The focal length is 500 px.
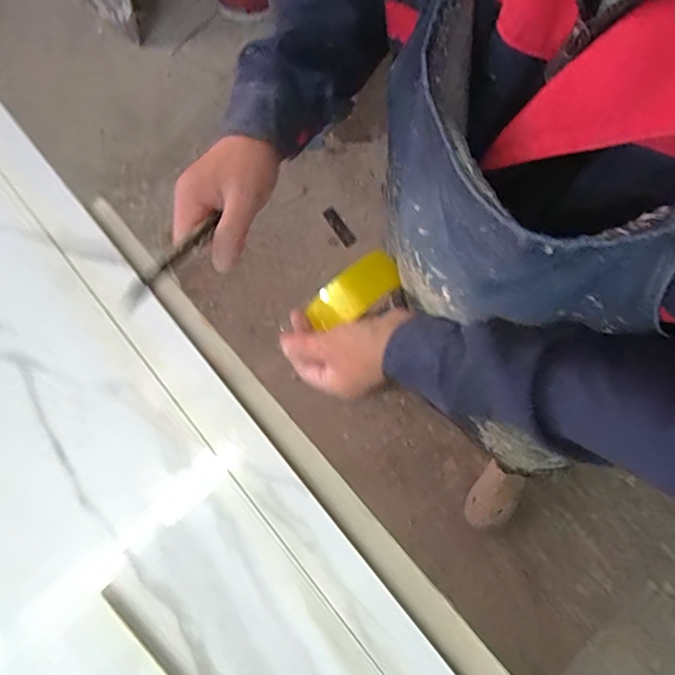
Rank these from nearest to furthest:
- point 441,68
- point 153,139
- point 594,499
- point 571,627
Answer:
point 441,68
point 571,627
point 594,499
point 153,139

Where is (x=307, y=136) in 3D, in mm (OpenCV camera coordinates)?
(-27, -184, 458)

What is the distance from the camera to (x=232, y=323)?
1.466m

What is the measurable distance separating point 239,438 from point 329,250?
113.8 centimetres

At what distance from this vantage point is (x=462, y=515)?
4.235 ft

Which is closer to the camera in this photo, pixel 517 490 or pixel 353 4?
pixel 353 4

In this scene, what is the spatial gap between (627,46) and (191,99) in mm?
1796

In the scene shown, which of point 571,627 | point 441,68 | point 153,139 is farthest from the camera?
point 153,139

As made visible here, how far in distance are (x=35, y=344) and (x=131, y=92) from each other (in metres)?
1.552

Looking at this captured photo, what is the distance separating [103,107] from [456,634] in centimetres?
186.3

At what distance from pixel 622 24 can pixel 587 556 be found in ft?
4.650

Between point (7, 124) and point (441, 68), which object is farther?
point (7, 124)

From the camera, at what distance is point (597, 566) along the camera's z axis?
1291 mm

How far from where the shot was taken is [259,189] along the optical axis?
408 millimetres

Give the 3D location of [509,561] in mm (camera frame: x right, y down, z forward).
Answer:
(435, 566, 1261)

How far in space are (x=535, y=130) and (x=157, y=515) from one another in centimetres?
43.0

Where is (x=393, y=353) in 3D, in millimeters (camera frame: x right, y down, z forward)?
(48, 14, 431)

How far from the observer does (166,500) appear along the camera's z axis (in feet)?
1.517

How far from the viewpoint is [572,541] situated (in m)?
1.304

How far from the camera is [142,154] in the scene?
1.634 metres

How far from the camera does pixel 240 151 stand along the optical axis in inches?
15.79

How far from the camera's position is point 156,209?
59.36 inches
